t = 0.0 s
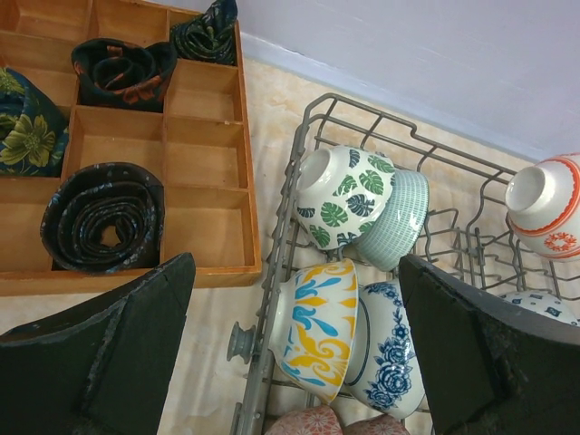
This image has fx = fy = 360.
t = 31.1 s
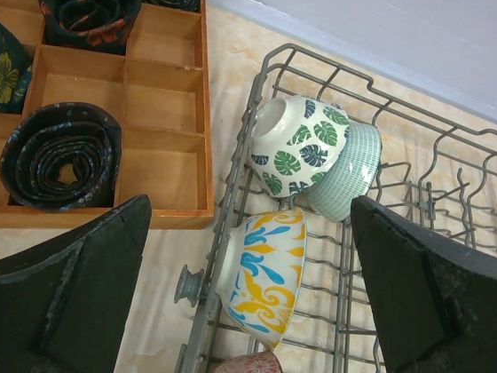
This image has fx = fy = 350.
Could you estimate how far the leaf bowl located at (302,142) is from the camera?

Approx. 32.0 cm.

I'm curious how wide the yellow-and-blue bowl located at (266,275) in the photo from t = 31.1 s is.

Approx. 6.2 cm.

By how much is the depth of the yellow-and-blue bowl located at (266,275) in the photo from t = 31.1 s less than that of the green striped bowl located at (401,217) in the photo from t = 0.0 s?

7.8 cm.

